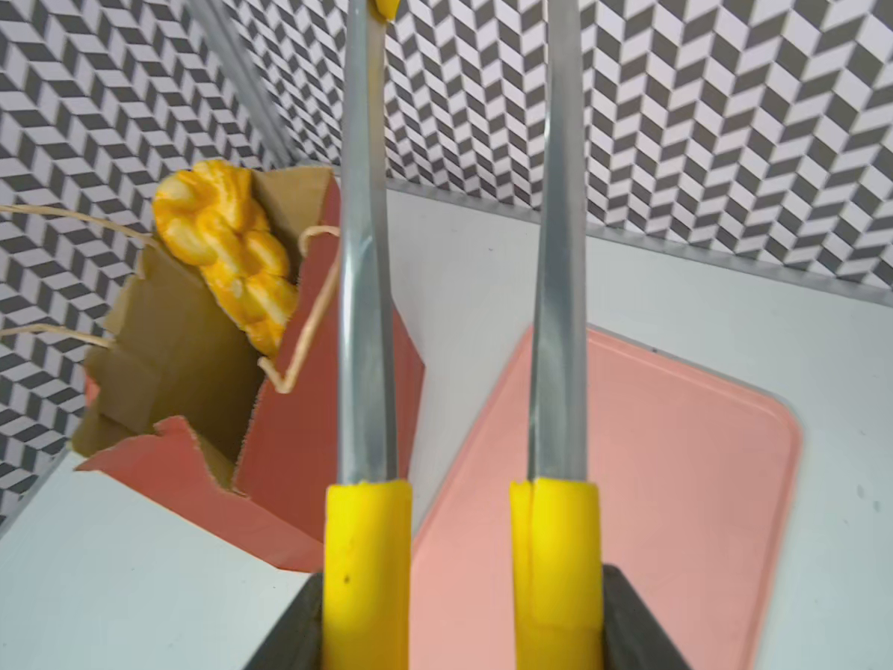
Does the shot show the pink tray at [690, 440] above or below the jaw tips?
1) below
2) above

2

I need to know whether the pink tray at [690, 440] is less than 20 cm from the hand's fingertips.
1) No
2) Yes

1

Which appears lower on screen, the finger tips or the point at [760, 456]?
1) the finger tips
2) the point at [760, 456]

1

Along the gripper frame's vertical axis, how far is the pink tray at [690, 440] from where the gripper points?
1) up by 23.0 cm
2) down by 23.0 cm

2

